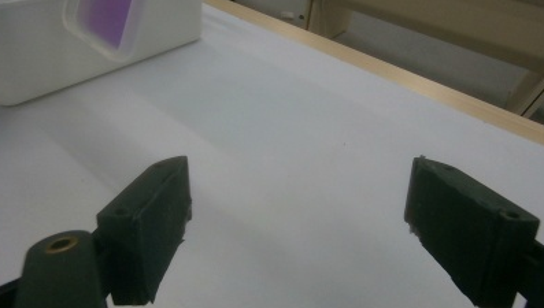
> distance camera the spot at pixel x=541, y=91
No need to be exact. Answer in a sentence.
From the lens, the spot at pixel x=541, y=91 is about 131 cm away.
> Tell me the distance from the viewpoint to the spot at pixel x=446, y=49. No need to be exact. Answer in a sentence.
Judging by eye, the spot at pixel x=446, y=49 is 205 cm from the camera.
> Depth estimate for the spot at pixel x=119, y=82, please. No need to be exact. Answer in a sentence.
The camera is separated from the spot at pixel x=119, y=82 by 34 cm.
> What's the camera depth reading for the spot at pixel x=92, y=137? No need to be exact. Answer in a sentence.
The distance from the camera to the spot at pixel x=92, y=137 is 28 cm.
